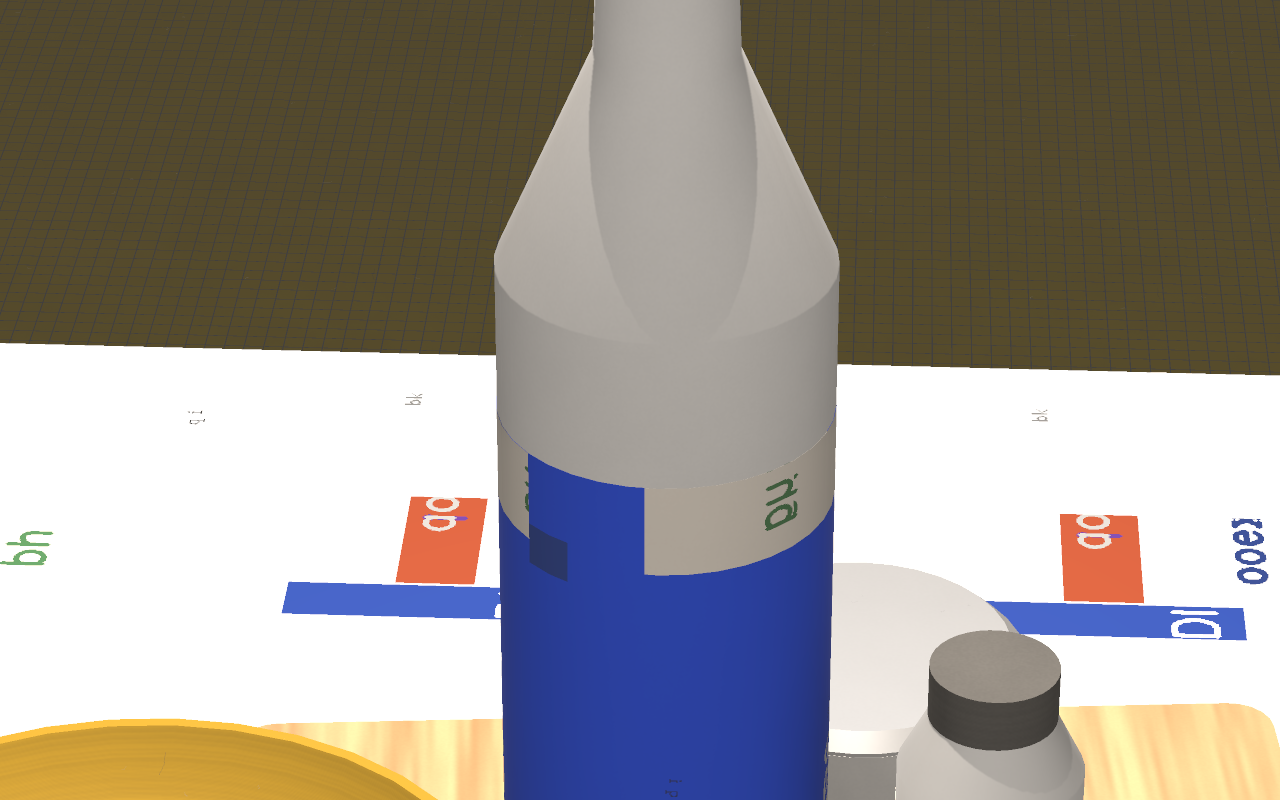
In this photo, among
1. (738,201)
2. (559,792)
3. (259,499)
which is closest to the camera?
(738,201)

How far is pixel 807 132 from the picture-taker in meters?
3.303

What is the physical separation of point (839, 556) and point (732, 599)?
0.244 m

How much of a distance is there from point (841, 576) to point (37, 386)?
0.917 feet

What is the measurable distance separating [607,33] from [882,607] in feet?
0.799

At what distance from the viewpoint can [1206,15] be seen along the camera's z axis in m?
3.471

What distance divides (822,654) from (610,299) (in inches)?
4.53

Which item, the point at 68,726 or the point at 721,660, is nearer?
the point at 721,660

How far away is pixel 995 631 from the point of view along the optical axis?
41.74 inches

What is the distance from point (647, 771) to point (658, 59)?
6.62 inches

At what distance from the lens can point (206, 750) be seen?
1112 mm

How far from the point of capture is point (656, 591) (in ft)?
3.315

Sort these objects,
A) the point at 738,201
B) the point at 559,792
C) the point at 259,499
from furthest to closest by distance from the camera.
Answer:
the point at 259,499, the point at 559,792, the point at 738,201

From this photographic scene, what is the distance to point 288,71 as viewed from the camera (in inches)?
133.46

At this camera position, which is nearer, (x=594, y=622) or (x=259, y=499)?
(x=594, y=622)

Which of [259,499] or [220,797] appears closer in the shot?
[220,797]

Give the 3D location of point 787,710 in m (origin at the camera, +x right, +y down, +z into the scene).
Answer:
(0.033, 0.070, 1.040)

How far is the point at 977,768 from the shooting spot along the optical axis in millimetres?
1043

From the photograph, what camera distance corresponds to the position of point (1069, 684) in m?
1.202

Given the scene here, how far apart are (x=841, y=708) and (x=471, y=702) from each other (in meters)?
0.114

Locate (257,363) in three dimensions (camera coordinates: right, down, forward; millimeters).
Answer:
(-112, -11, 1348)

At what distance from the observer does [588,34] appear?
135.57 inches

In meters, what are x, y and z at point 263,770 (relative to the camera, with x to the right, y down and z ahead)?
(-0.091, 0.089, 1.109)
